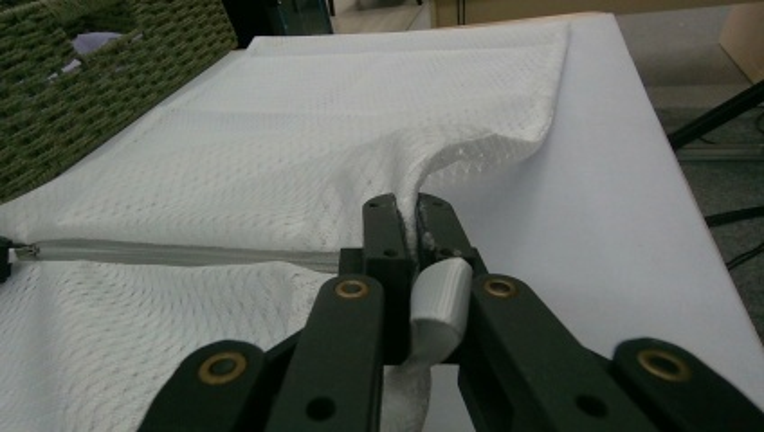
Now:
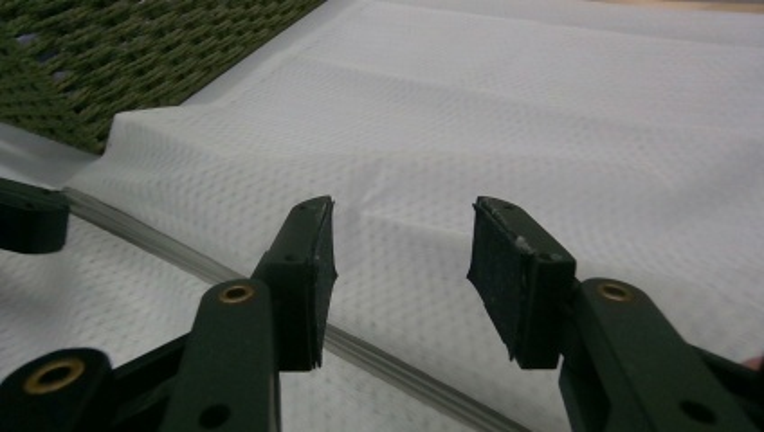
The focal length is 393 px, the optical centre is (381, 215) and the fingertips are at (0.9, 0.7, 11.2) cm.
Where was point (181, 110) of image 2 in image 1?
[73, 171]
